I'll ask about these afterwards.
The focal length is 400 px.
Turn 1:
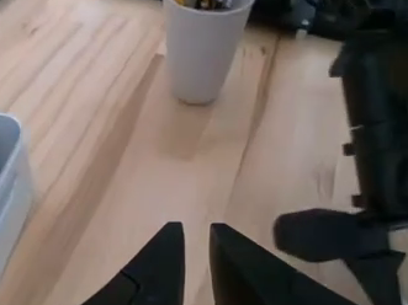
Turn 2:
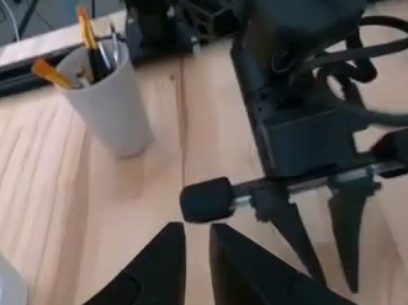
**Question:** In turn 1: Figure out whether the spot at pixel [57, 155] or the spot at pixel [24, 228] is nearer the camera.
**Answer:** The spot at pixel [24, 228] is closest.

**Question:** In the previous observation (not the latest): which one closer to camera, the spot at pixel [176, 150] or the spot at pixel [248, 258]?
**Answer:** That's the spot at pixel [248, 258].

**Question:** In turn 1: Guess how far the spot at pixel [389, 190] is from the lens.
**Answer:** That's 27.4 cm.

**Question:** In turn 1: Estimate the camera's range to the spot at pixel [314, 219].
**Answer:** Close to 27.6 cm.

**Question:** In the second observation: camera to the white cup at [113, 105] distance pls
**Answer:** It's about 43.9 cm away.

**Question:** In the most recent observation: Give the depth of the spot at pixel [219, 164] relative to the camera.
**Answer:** Somewhere near 45.1 cm.

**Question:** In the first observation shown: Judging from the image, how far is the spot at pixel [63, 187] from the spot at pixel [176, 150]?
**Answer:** approx 11.8 cm

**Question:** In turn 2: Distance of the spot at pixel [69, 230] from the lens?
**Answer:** I'd estimate 43.2 cm.

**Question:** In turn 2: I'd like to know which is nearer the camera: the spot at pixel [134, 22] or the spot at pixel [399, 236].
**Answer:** The spot at pixel [399, 236], by the look of it.

